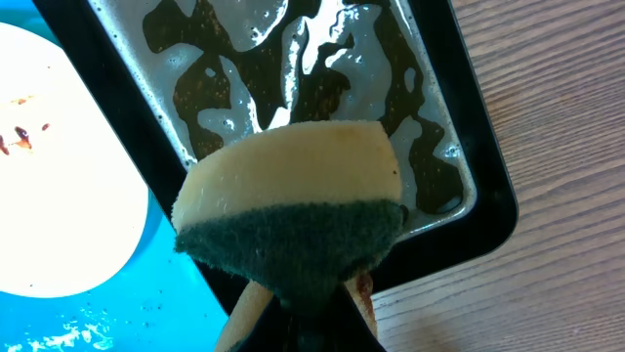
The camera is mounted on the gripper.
closer to camera (the point at (175, 264) vs the point at (346, 83)): The point at (346, 83).
estimated 3D distance, the point at (430, 244) to the point at (346, 99): 11.4 cm.
lens-to-point at (210, 129) distance: 21.1 cm.
the point at (533, 297) distance to camera: 23.2 cm.
the point at (346, 99) camera range: 20.0 cm.
the point at (430, 244) camera depth: 21.7 cm.
the point at (125, 117) ↔ the point at (346, 83) distance: 13.8 cm.
